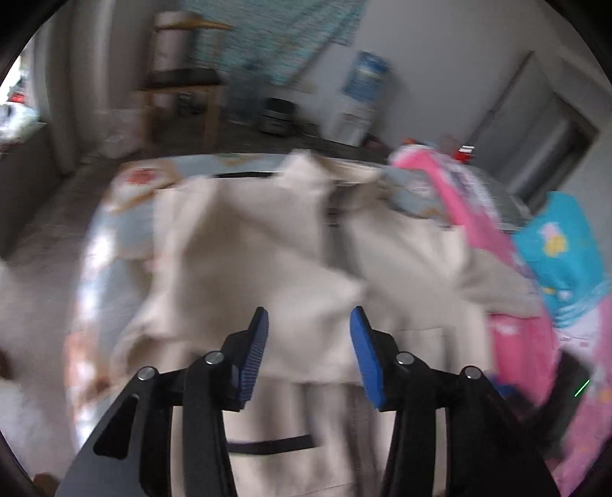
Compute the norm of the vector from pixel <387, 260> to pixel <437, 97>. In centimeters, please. about 203.0 cm
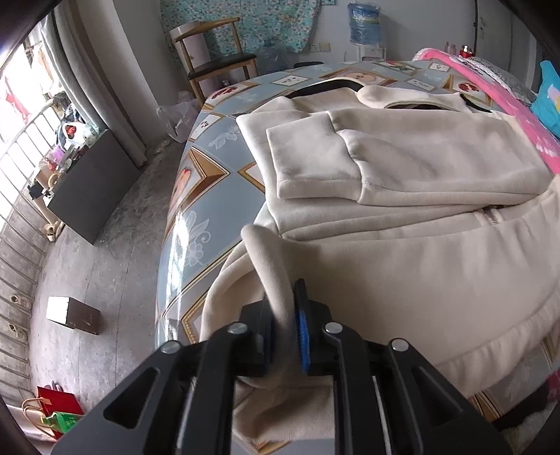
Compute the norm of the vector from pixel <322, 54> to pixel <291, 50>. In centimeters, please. about 27.6 cm
